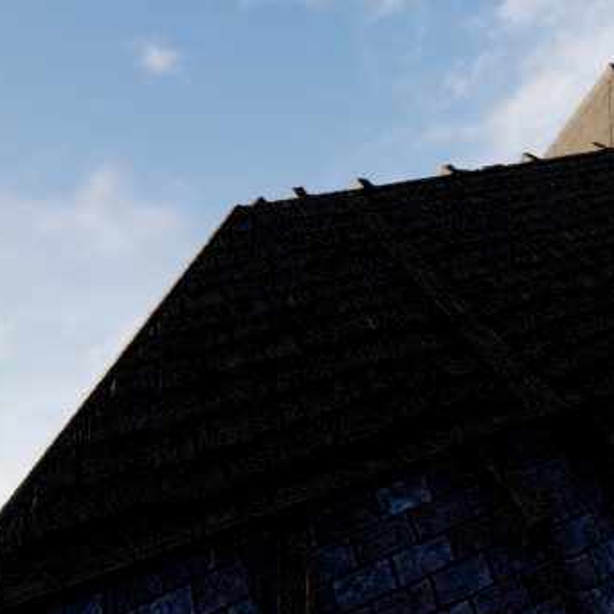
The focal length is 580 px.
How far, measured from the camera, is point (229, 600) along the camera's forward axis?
3.56m

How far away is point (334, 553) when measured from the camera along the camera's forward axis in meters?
3.89

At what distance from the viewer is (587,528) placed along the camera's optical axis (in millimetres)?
3865

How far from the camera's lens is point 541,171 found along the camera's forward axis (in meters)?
7.12

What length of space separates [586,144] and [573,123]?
2485 millimetres

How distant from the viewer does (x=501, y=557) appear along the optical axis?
3.96 metres

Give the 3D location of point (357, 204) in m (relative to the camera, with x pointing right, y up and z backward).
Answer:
(0.60, 1.21, -6.44)

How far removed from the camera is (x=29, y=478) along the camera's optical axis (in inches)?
145

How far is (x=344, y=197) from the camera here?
261 inches

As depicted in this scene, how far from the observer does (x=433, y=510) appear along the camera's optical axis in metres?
4.03

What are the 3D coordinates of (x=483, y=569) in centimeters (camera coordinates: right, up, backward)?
(116, -162, -392)

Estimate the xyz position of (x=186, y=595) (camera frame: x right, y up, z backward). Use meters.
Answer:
(-0.59, -1.46, -3.55)

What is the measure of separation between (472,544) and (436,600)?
1.29 ft

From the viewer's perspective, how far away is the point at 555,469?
157 inches
